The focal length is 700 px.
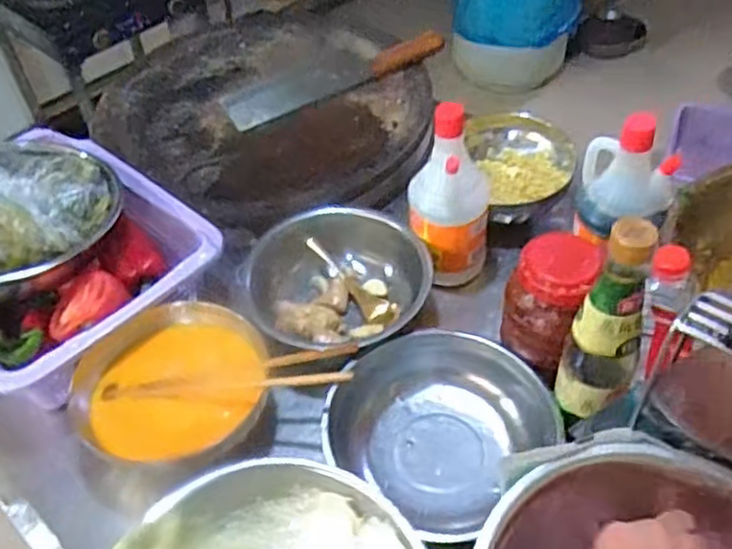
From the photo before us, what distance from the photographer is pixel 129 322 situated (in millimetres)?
716

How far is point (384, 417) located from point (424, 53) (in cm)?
57.8

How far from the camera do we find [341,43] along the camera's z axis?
109.7 cm

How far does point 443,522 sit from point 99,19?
169.5 centimetres

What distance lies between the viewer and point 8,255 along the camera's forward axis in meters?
0.72

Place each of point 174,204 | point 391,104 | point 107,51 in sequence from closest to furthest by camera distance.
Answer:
point 174,204, point 391,104, point 107,51

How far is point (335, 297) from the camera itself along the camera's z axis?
0.82 m

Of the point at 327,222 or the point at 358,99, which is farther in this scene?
the point at 358,99

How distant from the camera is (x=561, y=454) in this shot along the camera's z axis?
20.35 inches

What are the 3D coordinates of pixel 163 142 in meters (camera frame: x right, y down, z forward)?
(-0.281, -0.183, 0.966)

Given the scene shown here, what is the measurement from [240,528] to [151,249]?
0.35 m

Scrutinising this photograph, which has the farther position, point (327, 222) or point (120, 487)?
point (327, 222)

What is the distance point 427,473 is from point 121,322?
342mm

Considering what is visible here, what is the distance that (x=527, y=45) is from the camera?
233.2cm

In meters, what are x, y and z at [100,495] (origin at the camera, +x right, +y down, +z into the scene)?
(-0.274, 0.228, 0.714)

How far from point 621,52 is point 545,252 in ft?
7.41

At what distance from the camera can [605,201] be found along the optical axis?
0.72 m

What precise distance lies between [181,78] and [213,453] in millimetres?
638

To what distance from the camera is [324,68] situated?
41.64 inches

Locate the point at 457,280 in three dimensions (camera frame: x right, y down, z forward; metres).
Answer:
(0.107, 0.007, 0.831)

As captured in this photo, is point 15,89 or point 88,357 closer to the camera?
point 88,357

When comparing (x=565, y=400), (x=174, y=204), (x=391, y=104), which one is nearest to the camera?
(x=565, y=400)

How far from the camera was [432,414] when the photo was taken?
28.01 inches
